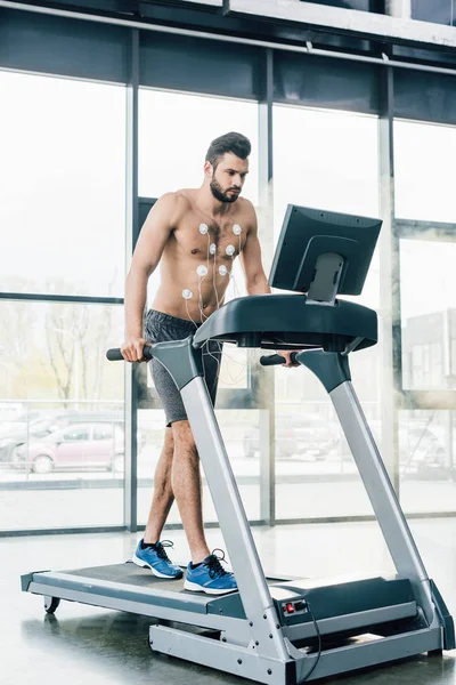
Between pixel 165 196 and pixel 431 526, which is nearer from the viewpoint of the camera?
pixel 165 196

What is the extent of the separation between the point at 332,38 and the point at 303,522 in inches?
116

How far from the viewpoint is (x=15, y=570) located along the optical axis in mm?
3793

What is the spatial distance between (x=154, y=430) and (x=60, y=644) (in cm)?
271

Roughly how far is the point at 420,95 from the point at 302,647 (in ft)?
14.6

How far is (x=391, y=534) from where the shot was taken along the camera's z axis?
257 cm

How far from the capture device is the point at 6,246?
5.06 m

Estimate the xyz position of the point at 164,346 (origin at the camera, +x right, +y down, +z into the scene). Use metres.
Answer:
(-0.18, 0.01, 2.54)

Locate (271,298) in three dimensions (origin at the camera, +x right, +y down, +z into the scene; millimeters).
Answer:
(113, -113, 2289)

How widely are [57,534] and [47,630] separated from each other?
2309 millimetres

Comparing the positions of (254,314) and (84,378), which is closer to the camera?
(254,314)

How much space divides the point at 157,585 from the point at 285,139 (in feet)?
11.8

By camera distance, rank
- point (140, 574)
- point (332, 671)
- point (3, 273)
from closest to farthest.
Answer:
1. point (332, 671)
2. point (140, 574)
3. point (3, 273)

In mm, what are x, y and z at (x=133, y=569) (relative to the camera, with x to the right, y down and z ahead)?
(-319, 768, 3016)

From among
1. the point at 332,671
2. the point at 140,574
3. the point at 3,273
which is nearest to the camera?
the point at 332,671

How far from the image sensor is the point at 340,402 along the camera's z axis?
2.69 metres

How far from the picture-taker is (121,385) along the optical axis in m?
5.23

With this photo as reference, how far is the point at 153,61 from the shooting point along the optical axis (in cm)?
535

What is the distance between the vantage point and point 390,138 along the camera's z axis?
5.75 metres

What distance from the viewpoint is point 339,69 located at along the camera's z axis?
5.76m

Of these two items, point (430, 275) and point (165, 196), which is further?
point (430, 275)

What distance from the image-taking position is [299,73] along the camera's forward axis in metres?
5.66

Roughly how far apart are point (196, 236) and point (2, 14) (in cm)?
276
